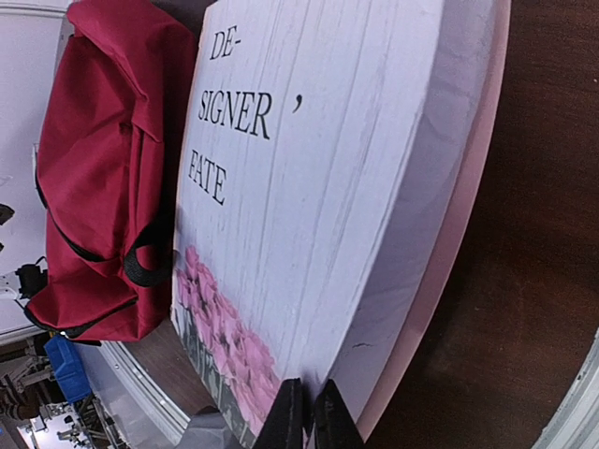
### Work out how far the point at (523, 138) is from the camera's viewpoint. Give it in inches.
4.1 inches.

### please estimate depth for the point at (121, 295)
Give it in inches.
10.8 inches.

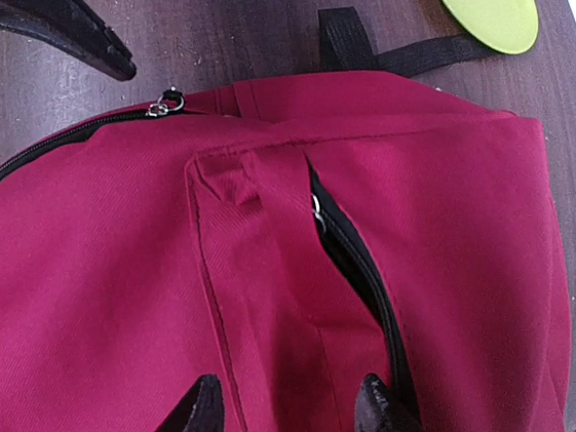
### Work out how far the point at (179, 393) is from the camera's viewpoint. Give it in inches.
4.9 inches.

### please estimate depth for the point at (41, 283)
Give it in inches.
4.3 inches.

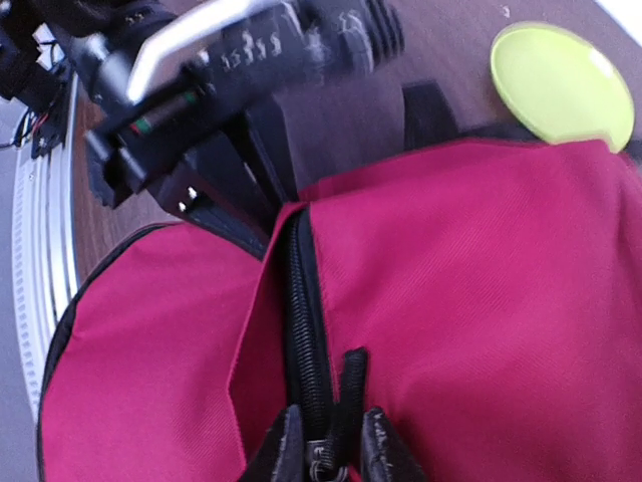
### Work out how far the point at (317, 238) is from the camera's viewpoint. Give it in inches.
4.9 inches.

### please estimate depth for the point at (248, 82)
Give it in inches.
3.2 inches.

